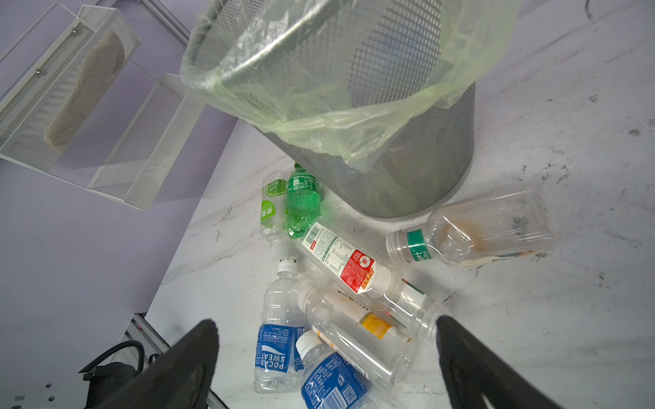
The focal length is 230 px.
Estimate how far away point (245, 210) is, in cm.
56.0
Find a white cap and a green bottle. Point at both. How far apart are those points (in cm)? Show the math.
White cap: pixel (308, 341), depth ≈ 29.7 cm
Green bottle: pixel (303, 196), depth ≈ 39.5 cm
Difference in the image plane ≈ 17.6 cm
Depth difference = 39.5 − 29.7 = 9.8 cm
Distance = √(difference in the image plane² + depth difference²) = √(17.6² + 9.8²) = 20.1 cm
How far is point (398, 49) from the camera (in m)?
0.12
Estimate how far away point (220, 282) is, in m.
0.50
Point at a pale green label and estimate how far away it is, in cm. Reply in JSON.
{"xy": [415, 236], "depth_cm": 27.6}
